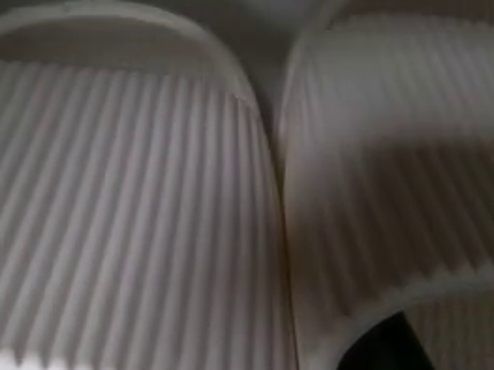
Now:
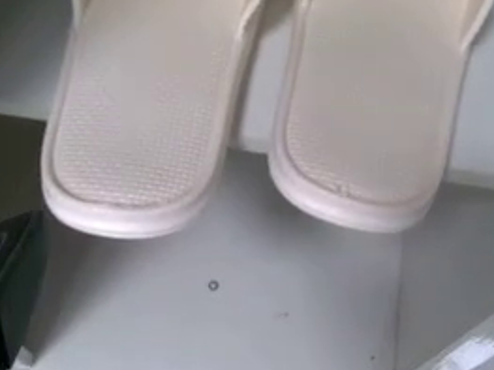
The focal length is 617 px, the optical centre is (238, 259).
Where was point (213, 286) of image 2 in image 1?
out of view
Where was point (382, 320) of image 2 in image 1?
out of view
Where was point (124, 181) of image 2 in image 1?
out of view
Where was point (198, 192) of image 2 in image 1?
out of view
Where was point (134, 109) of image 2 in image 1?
out of view
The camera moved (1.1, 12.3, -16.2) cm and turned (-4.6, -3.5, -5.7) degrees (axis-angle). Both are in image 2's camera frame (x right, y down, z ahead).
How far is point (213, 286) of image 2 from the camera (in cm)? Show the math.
In image 1: out of view, so can't triangulate
Depth by eye: about 47.0 cm
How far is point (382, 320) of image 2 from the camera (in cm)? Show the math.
In image 1: out of view, so can't triangulate
Depth by eye: about 46.0 cm
